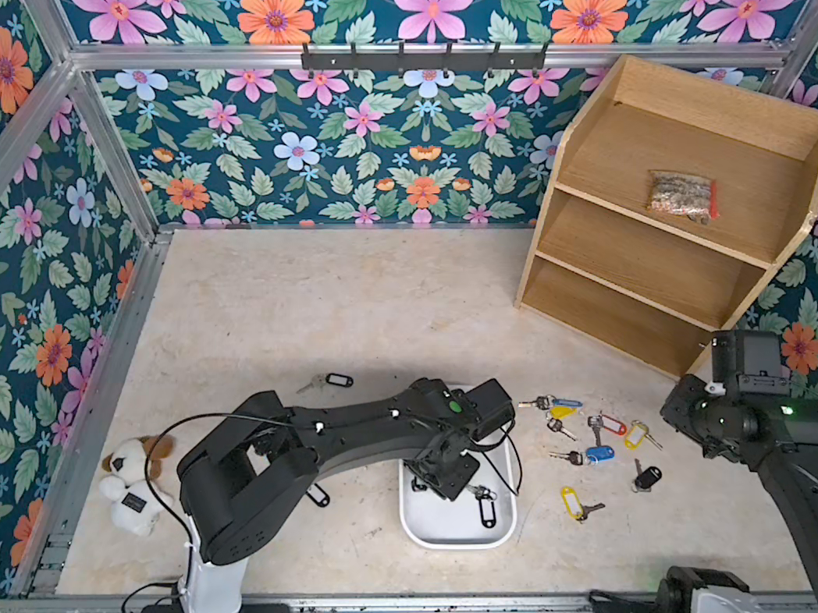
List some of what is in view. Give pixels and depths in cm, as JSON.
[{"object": "blue tag key", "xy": [604, 452], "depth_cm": 91.1}, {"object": "black tag key", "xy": [337, 380], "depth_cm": 99.4}, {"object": "red white tag key", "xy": [599, 422], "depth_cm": 94.4}, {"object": "yellow frame tag key", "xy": [579, 511], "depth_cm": 85.0}, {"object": "wooden shelf unit", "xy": [675, 193], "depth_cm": 79.9}, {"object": "clear bag of small items", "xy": [697, 198], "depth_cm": 78.7}]
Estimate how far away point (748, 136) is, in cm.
88.8
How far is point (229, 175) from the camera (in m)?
1.164
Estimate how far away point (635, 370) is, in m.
1.008
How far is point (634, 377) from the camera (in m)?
1.003
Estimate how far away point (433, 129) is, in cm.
108.6
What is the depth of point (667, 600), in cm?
67.6
